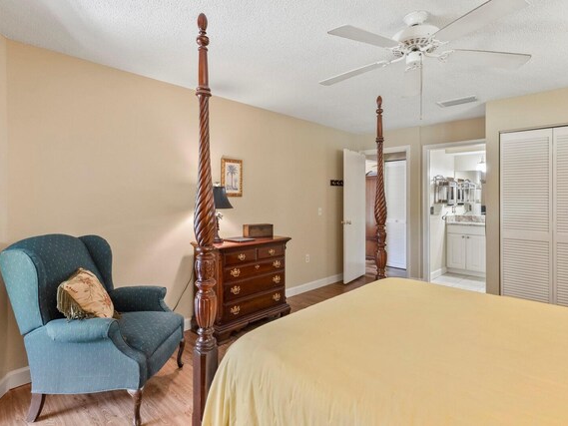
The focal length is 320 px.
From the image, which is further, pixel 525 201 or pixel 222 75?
pixel 525 201

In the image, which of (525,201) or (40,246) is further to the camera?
(525,201)

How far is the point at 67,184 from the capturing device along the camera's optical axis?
8.12 ft

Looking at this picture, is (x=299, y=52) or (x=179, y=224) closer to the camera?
(x=299, y=52)

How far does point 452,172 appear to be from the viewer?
596cm

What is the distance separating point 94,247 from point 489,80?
12.3ft

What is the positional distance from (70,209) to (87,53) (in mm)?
1199

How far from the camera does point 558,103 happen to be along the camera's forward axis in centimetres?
325

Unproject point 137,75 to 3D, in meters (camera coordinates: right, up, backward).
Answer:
(-1.31, 1.23, -2.84)

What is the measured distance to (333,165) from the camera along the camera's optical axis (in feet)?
16.3

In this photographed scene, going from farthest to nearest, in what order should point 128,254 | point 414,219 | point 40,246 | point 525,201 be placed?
point 414,219 → point 525,201 → point 128,254 → point 40,246

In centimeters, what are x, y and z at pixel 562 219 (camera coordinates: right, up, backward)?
(286, -7, -325)

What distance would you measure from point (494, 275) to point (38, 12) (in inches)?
186

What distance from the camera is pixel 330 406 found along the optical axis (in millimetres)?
1005

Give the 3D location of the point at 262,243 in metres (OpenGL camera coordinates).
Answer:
(-0.22, -0.32, -3.26)

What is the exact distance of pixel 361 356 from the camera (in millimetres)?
1205

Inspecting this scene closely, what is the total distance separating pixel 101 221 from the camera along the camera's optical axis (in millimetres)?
2650

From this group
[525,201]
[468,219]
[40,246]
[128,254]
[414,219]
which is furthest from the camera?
[468,219]

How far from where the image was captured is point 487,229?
3723 millimetres

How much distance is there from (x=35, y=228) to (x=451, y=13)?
3.15 m

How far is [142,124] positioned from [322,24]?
1.80 metres

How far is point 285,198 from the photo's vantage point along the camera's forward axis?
13.8 ft

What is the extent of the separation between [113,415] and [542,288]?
4.08m
